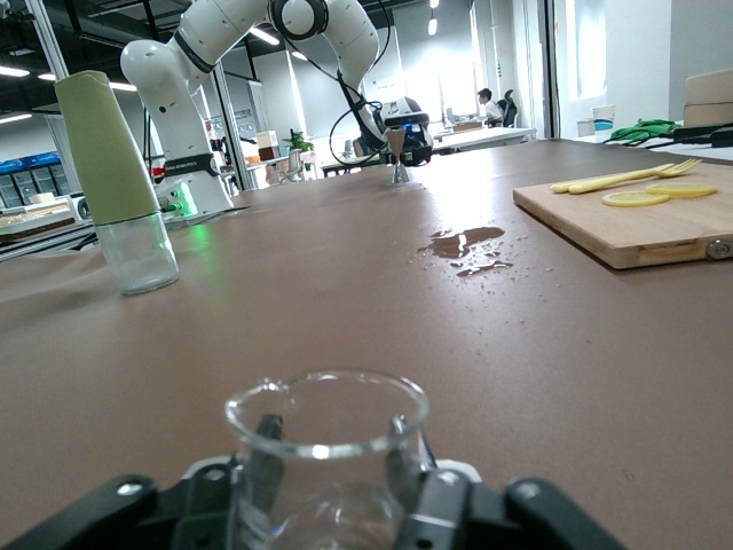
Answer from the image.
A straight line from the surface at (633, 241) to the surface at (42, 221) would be 202.6 centimetres long.
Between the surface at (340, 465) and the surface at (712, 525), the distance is 10.9 centimetres.
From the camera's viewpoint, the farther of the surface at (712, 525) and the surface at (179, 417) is the surface at (179, 417).
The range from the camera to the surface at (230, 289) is 45.5 centimetres.
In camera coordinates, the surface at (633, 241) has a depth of 32.2 centimetres.
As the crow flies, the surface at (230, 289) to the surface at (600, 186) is 43.3 centimetres.
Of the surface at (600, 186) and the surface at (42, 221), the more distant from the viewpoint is the surface at (42, 221).
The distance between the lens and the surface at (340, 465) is 13.1 centimetres.
